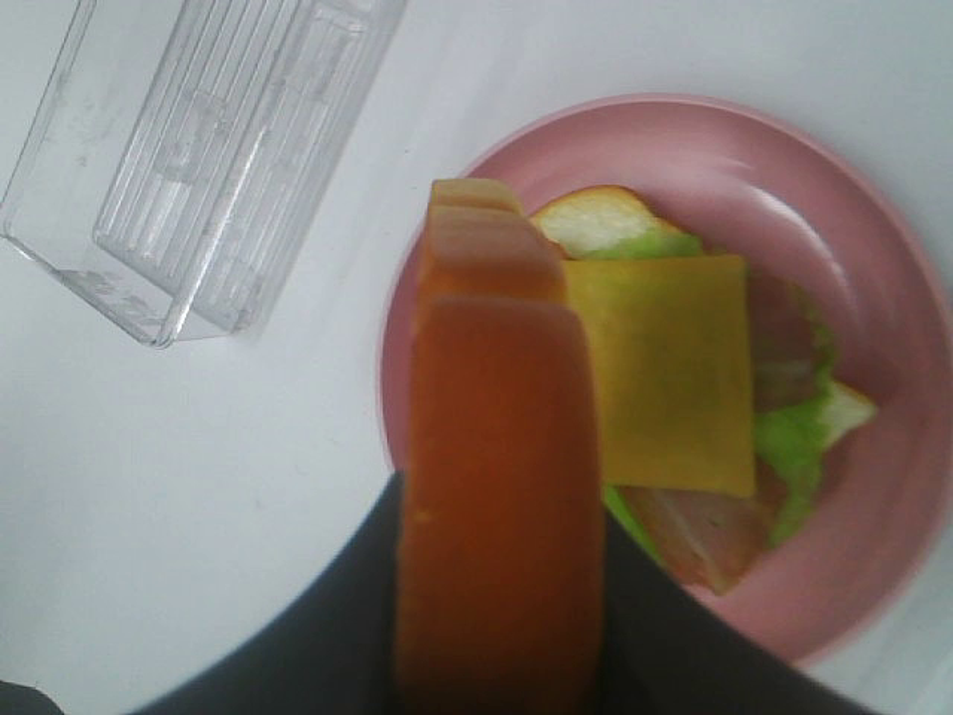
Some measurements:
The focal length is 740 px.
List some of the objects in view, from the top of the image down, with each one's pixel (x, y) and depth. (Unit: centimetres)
1. clear plastic container: [177, 158]; 38.9 cm
2. pink bowl: [749, 183]; 27.1 cm
3. bread slice: [603, 221]; 27.7 cm
4. green lettuce leaf: [652, 243]; 26.7 cm
5. yellow cheese slice: [667, 338]; 24.5 cm
6. green lettuce leaf: [791, 440]; 24.4 cm
7. green lettuce leaf: [612, 499]; 26.3 cm
8. ham slice: [709, 539]; 24.6 cm

